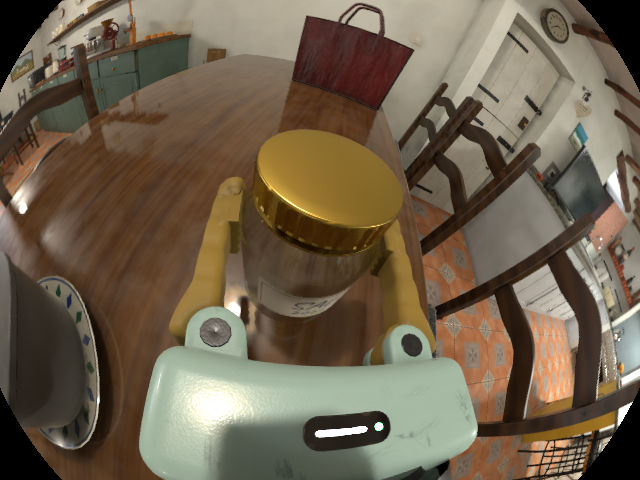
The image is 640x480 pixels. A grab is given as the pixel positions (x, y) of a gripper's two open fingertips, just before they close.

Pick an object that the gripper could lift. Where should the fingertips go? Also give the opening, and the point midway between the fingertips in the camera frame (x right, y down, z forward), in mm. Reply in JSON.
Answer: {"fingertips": [[241, 184], [392, 242]], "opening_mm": 89, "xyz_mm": [-1, -15, 111]}

